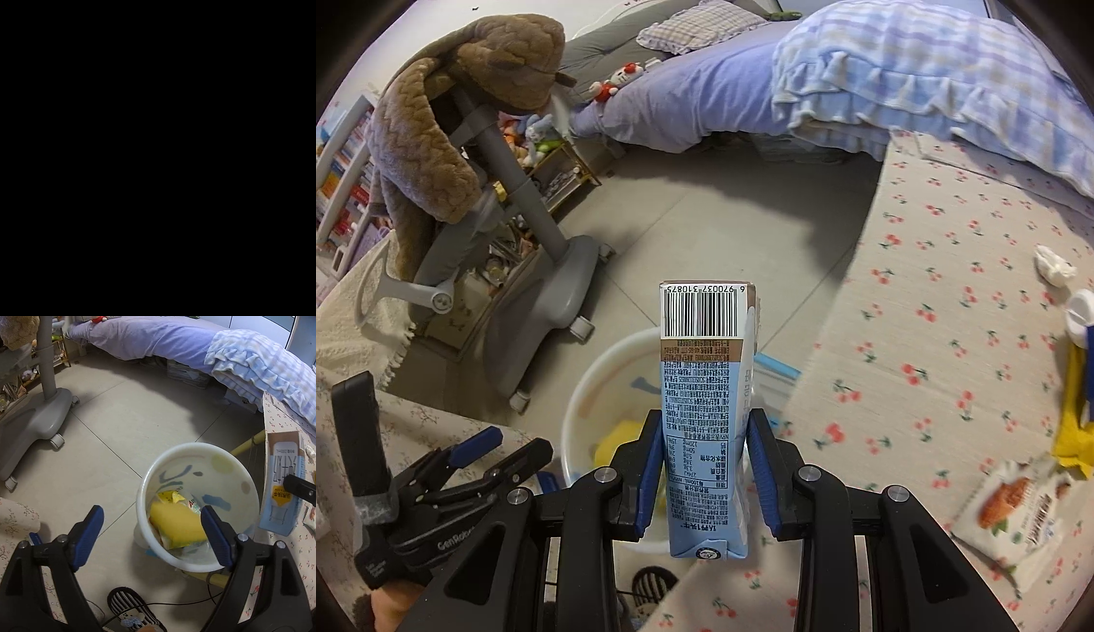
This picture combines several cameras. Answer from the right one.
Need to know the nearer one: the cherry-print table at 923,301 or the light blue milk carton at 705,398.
The light blue milk carton.
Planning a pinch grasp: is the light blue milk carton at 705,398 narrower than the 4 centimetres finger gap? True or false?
True.
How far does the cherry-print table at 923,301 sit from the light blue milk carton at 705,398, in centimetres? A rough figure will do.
17 centimetres.
